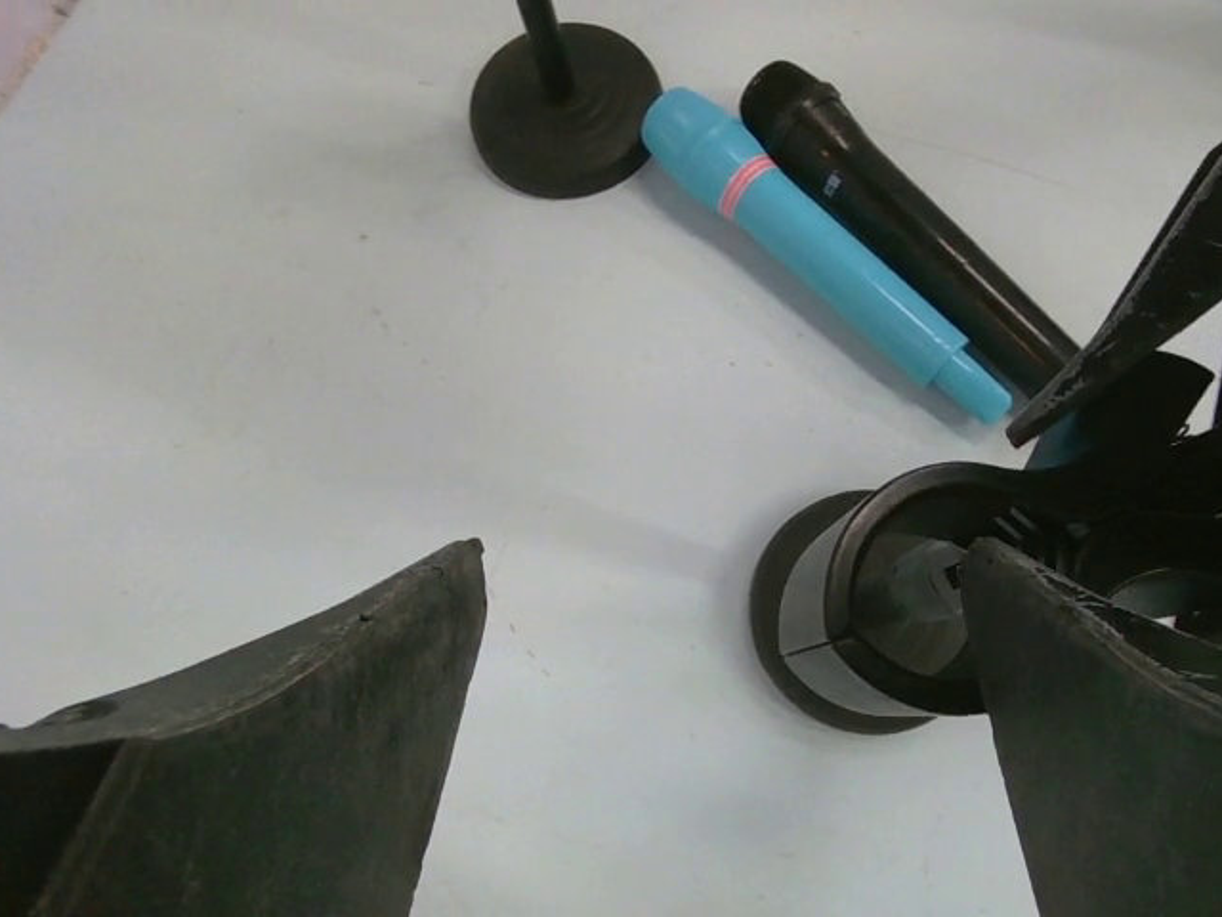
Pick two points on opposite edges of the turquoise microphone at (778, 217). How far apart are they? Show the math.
Real span ≈ 23.3 cm
Opposite edges: (656, 102), (993, 421)
Apparent span = sqrt((993 - 656)^2 + (421 - 102)^2) = 464 px
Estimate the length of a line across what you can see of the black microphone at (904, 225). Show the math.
Real span ≈ 3.6 cm
Opposite edges: (876, 253), (931, 201)
Apparent span = sqrt((931 - 876)^2 + (253 - 201)^2) = 76 px
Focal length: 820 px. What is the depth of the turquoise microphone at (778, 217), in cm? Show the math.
Depth = focal length * real span / apparent span = 820 * 23.3 / 464 = 41.2 cm
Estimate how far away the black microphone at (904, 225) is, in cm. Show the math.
Depth = focal length * real span / apparent span = 820 * 3.6 / 76 = 38.8 cm
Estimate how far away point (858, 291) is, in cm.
40.0
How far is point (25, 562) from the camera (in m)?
0.404
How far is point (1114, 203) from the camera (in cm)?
44.0
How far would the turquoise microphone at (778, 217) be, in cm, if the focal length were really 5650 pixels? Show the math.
Depth = focal length * real span / apparent span = 5650 * 23.3 / 464 = 283.7 cm
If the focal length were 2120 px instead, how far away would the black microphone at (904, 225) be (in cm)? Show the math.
Depth = focal length * real span / apparent span = 2120 * 3.6 / 76 = 100.4 cm
